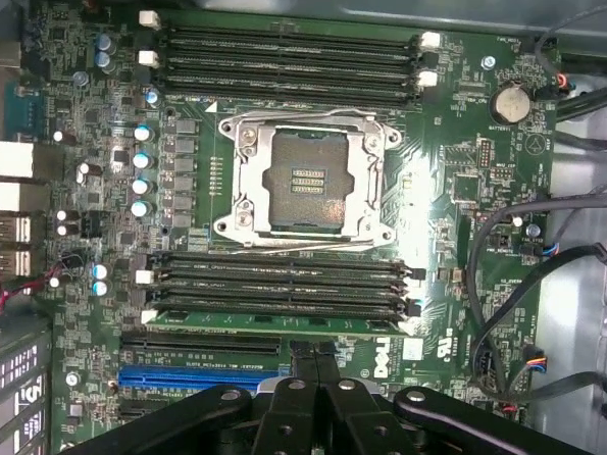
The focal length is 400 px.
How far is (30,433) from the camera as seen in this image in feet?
0.696

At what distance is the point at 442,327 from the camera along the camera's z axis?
9.38 inches

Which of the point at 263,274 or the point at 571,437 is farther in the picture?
the point at 571,437

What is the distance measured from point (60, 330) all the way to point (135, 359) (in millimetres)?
46

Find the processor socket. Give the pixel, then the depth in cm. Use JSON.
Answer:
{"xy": [304, 175], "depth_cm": 22.6}

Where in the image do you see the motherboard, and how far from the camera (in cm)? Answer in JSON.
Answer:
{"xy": [451, 186], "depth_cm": 23.4}

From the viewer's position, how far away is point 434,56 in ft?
0.701

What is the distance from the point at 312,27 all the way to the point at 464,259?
0.159 m

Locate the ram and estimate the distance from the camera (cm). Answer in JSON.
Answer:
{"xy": [279, 310], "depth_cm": 23.0}

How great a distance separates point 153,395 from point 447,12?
10.65 inches

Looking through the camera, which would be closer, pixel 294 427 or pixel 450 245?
pixel 294 427

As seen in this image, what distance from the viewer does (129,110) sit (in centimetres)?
22.2

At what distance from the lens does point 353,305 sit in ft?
0.758

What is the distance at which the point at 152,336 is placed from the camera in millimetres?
228

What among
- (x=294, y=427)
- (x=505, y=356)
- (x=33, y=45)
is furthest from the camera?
(x=505, y=356)

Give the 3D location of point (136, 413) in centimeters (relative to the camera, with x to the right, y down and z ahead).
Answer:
(-9.5, 10.6, 22.4)

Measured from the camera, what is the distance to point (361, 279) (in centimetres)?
23.1

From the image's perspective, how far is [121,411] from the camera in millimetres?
225

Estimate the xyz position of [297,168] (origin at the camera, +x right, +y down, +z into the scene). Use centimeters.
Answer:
(-0.3, -3.3, 22.6)

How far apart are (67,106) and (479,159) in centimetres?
23.6
